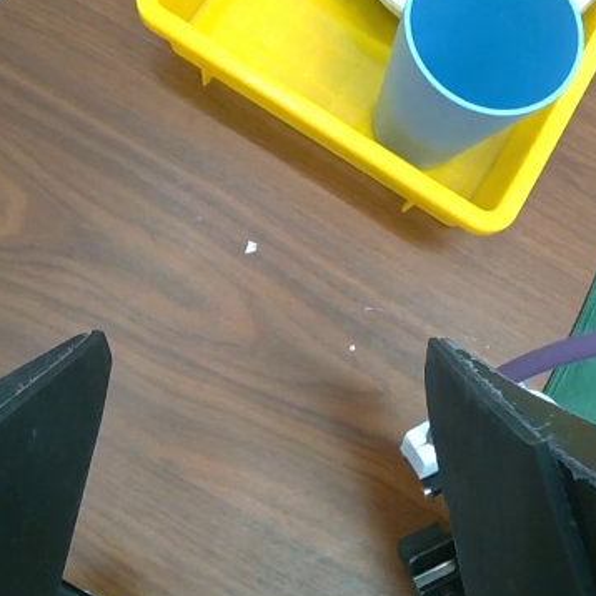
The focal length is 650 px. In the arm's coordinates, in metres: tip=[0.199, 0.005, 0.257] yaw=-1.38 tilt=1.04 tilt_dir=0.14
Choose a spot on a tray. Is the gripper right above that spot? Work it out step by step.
Tray: at (258, 10)
Spot straight below the gripper: (245, 369)
Gap right in the image ≈ 0.005 m
Gap up in the image ≈ 0.235 m
Image right, in the arm's axes = (cos(yaw), sin(yaw)) = (cos(-1.38), sin(-1.38)) = (0.190, -0.982)
Image up, in the arm's axes = (-sin(yaw), cos(yaw)) = (0.982, 0.190)
Move = gap right × image right + gap up × image up = 0.005 × (0.190, -0.982) + 0.235 × (0.982, 0.190) = (0.232, 0.040) m
New position = tip + move = (0.199, 0.005) + (0.232, 0.040) = (0.431, 0.045) m
Distance to move = √(0.232² + 0.040²) = 0.235 m
Lined up (within 0.02 m)? 0.235 ≥ 0.02, so no
